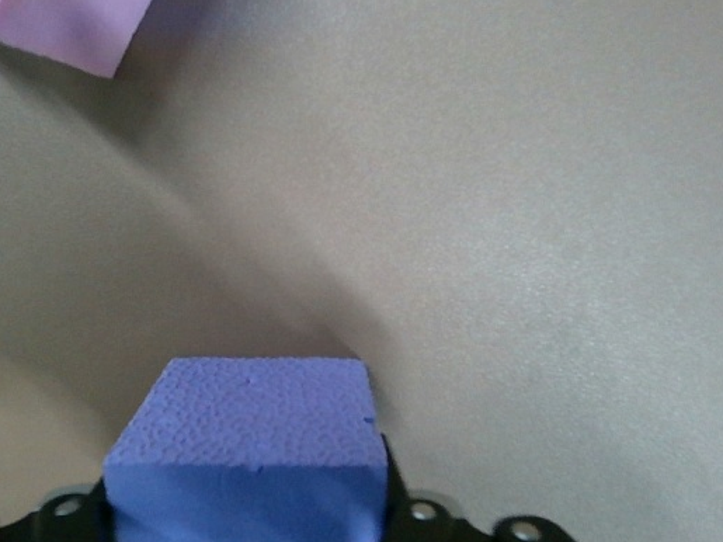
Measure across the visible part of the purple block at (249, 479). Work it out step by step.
Real size ≈ 5.8 cm
Opposite edges: (105, 479), (385, 479)
Size in the image = 385 − 105 = 280 px
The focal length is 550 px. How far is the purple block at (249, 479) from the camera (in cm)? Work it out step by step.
Depth = focal length × real size ÷ size in the image = 550 × 5.8 ÷ 280 = 11.4 cm
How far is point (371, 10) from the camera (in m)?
0.144
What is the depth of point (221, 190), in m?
0.157
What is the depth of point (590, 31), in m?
0.142
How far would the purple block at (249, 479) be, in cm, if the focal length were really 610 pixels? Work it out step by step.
Depth = focal length × real size ÷ size in the image = 610 × 5.8 ÷ 280 = 12.6 cm
